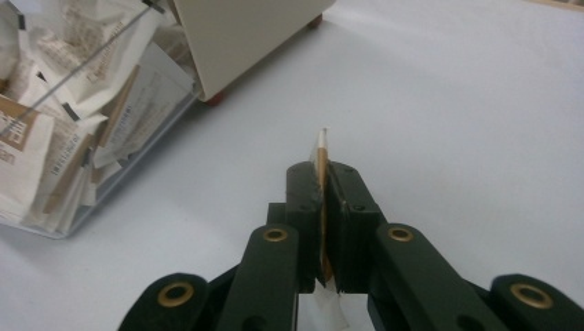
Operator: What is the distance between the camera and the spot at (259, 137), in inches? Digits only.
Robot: 7.6
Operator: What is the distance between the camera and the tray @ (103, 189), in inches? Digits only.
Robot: 6.2
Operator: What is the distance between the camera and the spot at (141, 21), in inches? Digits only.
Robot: 5.3
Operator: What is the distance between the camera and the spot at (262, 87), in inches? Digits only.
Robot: 8.7
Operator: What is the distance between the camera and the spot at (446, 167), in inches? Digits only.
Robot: 6.9
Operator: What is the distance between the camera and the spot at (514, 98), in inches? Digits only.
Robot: 8.2
